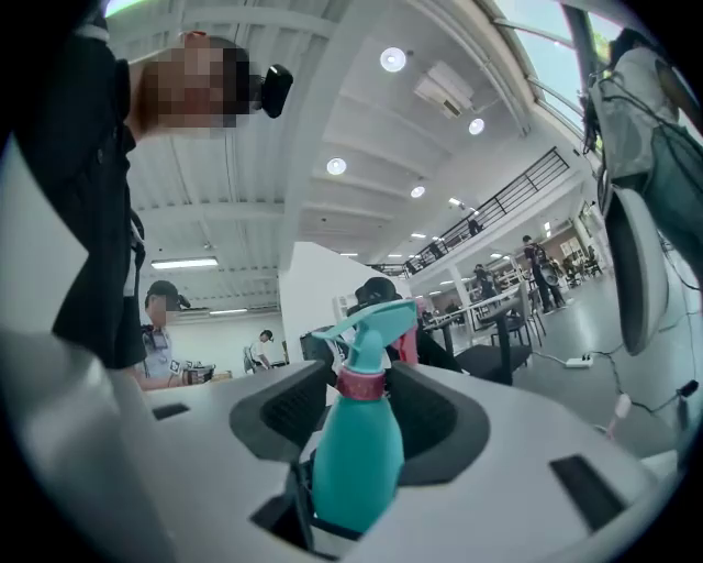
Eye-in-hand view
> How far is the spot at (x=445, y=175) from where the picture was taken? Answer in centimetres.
523.6 centimetres
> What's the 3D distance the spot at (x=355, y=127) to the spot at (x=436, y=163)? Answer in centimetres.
334.0 centimetres
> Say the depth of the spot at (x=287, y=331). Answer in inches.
110.3 inches
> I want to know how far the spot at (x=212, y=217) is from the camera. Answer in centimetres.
160.2 centimetres
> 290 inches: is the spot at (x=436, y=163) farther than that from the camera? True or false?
false
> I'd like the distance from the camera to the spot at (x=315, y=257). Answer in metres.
4.309 metres
